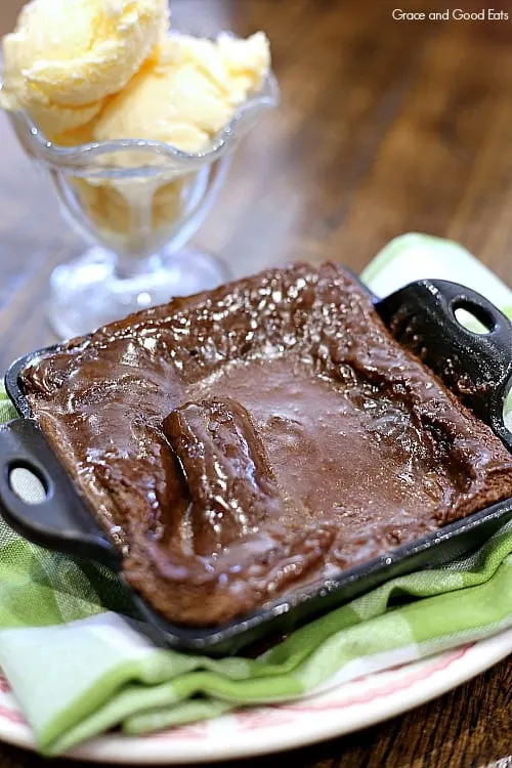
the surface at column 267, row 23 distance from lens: 64.4 centimeters
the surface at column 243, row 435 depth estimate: 35.8 centimeters
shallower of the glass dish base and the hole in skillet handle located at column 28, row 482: the hole in skillet handle
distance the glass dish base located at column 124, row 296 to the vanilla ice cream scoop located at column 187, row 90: 8.7 centimeters
